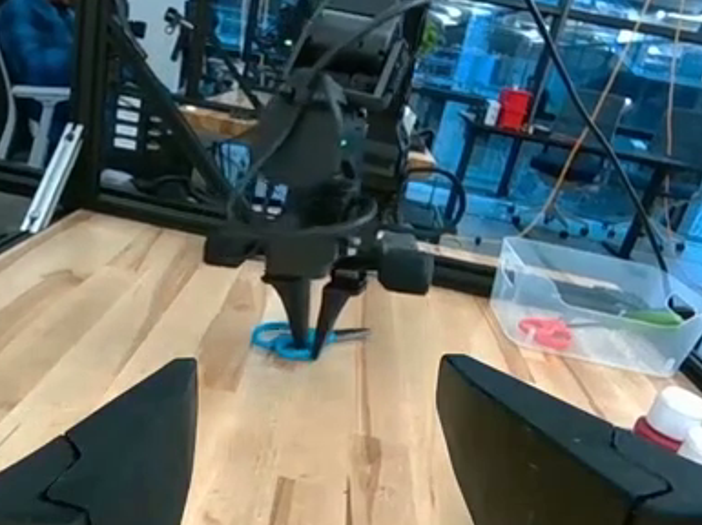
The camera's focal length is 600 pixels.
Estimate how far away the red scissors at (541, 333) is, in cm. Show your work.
True size ≈ 4.7 cm
Endpoints: (523, 332), (570, 336)
Size in pixels = √((570 - 523)² + (336 - 332)²) = 47 px
Distance from the camera = focal length × true size / size in pixels = 600 × 4.7 / 47 = 60.0 cm
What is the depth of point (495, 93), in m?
3.595
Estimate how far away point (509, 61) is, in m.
3.537
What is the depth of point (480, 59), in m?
3.559
